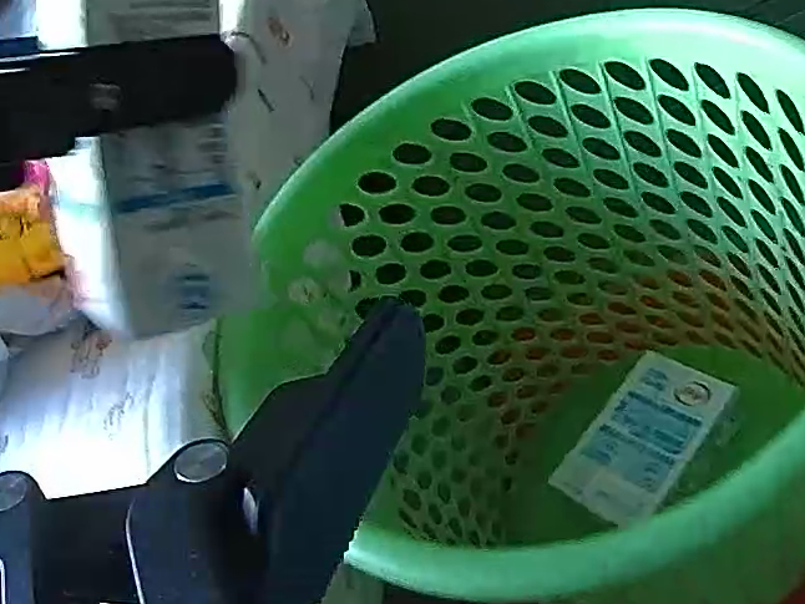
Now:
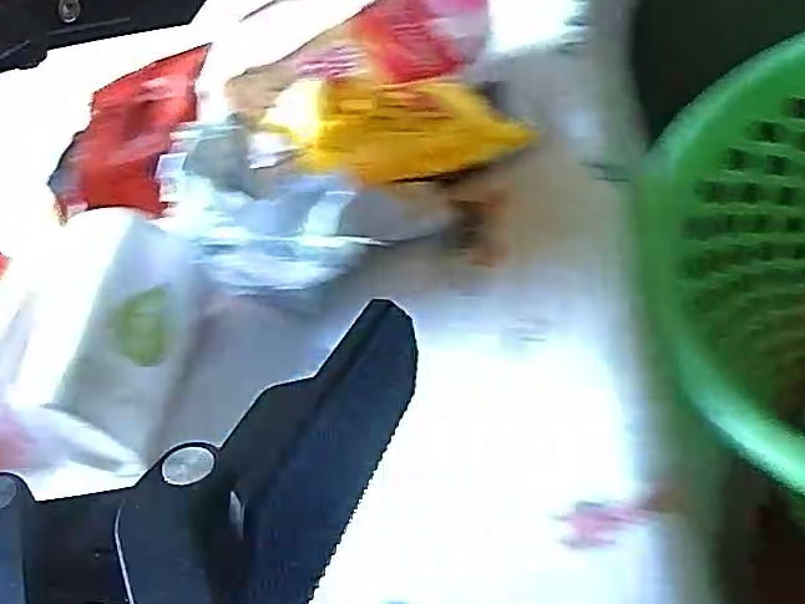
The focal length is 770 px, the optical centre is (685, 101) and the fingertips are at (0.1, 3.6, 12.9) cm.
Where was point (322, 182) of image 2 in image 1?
out of view
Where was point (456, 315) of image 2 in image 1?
[76, 399]
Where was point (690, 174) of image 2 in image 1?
[296, 237]
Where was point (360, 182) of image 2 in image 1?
out of view
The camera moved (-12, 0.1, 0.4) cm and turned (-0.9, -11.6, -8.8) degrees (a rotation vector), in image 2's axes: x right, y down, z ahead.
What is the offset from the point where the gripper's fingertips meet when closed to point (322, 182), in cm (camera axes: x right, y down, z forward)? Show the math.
Same point in image 1: out of view, so can't triangulate
Depth ≈ 22.4 cm
Right of the camera ≈ -11.5 cm
Down from the camera ≈ 2.6 cm
Offset = (right, down, depth) − fingertips = (-11.5, 2.6, 22.4) − (0.1, 3.6, 12.9) = (-11.6, -1.0, 9.5) cm
Between the fingers? no
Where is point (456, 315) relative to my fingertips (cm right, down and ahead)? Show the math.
Same point in image 1: (76, 399)
Lens distortion: too large to triangulate
Depth ≈ 25.3 cm
Right of the camera ≈ -8.0 cm
Down from the camera ≈ 7.5 cm
Offset = (right, down, depth) − fingertips = (-8.0, 7.5, 25.3) − (0.1, 3.6, 12.9) = (-8.1, 3.9, 12.4) cm
Between the fingers? no
